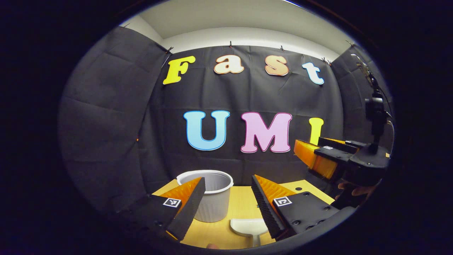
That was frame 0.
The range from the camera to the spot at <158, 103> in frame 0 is 77.7 centimetres.
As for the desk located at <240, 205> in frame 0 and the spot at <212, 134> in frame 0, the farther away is the spot at <212, 134> in frame 0.
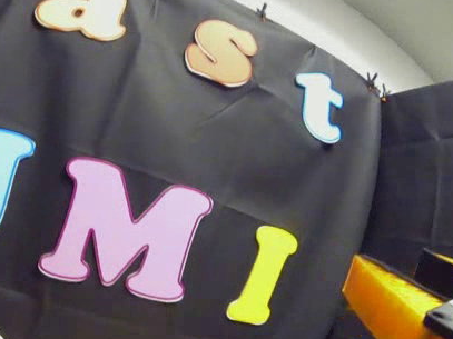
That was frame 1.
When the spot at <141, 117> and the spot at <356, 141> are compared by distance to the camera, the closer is the spot at <141, 117>.
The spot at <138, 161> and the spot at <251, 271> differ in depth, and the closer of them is the spot at <138, 161>.
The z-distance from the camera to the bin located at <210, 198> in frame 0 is 31.8 centimetres.
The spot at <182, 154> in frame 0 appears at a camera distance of 73.1 centimetres.
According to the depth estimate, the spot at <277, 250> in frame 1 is 89.3 centimetres from the camera.
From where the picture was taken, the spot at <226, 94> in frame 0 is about 69.5 centimetres away.
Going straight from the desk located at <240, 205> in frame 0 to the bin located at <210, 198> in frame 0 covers 30.0 centimetres.
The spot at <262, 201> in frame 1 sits 89.8 centimetres from the camera.
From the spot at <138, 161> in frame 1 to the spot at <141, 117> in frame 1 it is 11.3 centimetres.
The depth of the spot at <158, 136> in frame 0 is 77.2 centimetres.
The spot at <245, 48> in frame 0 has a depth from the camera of 68.3 centimetres.
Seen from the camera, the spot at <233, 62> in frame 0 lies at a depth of 68.6 centimetres.
